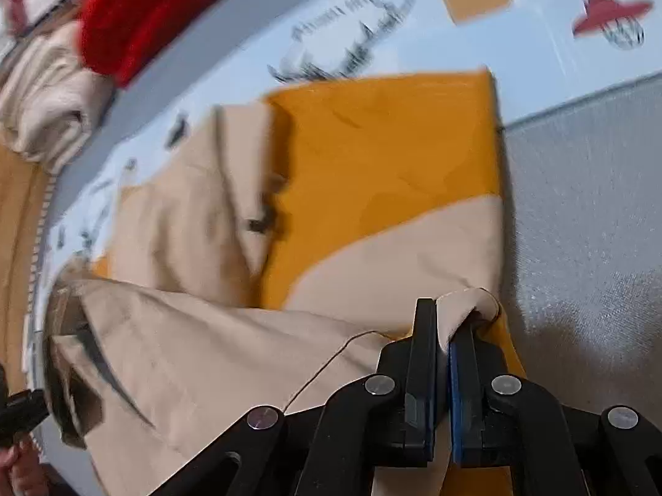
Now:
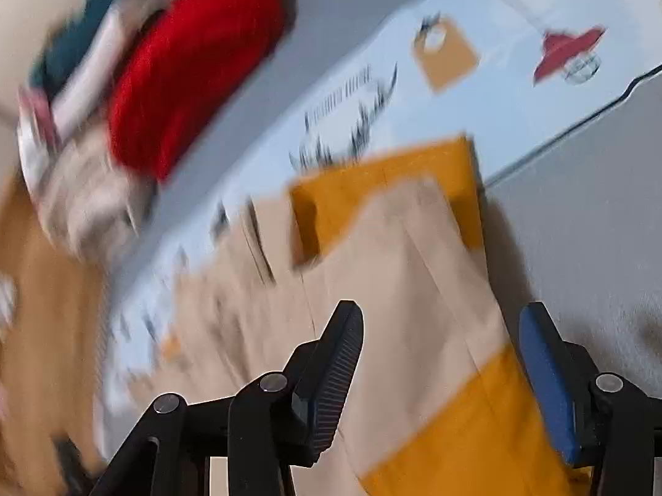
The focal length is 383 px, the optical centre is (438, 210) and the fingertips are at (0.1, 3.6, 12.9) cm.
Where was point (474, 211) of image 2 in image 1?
[490, 152]
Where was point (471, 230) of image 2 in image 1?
[484, 173]
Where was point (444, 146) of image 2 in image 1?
[462, 77]
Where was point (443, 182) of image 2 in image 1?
[456, 116]
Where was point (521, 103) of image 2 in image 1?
[556, 53]
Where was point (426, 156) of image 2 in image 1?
[438, 83]
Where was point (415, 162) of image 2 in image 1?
[425, 88]
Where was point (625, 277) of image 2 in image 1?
[651, 256]
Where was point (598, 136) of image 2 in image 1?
[637, 105]
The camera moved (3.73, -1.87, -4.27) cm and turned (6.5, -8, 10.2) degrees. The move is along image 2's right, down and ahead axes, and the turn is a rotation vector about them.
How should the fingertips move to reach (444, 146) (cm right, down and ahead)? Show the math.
Same point in image 1: (462, 77)
Lens distortion: small
Corrected for the turn = (462, 77) rotated by (-6.5, 8, -10.2) degrees = (495, 116)
Parallax in x = 495 − 444 = 51 px
Pixels from centre = 495 − 438 = 57 px
Depth = (focal length × move right − pixels from centre × move ahead) ÷ parallax = (383 × 3.73 − 57 × (-4.27)) ÷ 51 = (1428.59 − (-243.39)) ÷ 51 = 1671.98 ÷ 51 = 32.8 cm
Right of the camera = (x − centre x) × depth ÷ focal length = (444 − 438) × 32.8 ÷ 383 = 0.5 cm
Down from the camera = (y − centre y) × depth ÷ focal length = (146 − 210) × 32.8 ÷ 383 = -5.5 cm
Offset = (right, down, depth) − fingertips = (0.5, -5.5, 32.8) − (0.1, 3.6, 12.9) = (0.4, -9.1, 19.9) cm
Is that point where the fingertips would close? no
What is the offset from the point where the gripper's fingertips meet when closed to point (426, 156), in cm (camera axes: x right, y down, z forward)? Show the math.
Same point in image 1: (438, 83)
Lens distortion: small
Corrected for the turn = (438, 83) rotated by (-6.5, 8, -10.2) degrees = (473, 126)
Parallax in x = 473 − 426 = 47 px
Pixels from centre = 473 − 438 = 35 px
Depth = (focal length × move right − pixels from centre × move ahead) ÷ parallax = (383 × 3.73 − 35 × (-4.27)) ÷ 47 = (1428.59 − (-149.45)) ÷ 47 = 1578.04 ÷ 47 = 33.6 cm
Right of the camera = (x − centre x) × depth ÷ focal length = (426 − 438) × 33.6 ÷ 383 = -1.1 cm
Down from the camera = (y − centre y) × depth ÷ focal length = (156 − 210) × 33.6 ÷ 383 = -4.7 cm
Offset = (right, down, depth) − fingertips = (-1.1, -4.7, 33.6) − (0.1, 3.6, 12.9) = (-1.2, -8.3, 20.7) cm
Is that point where the fingertips would close? no
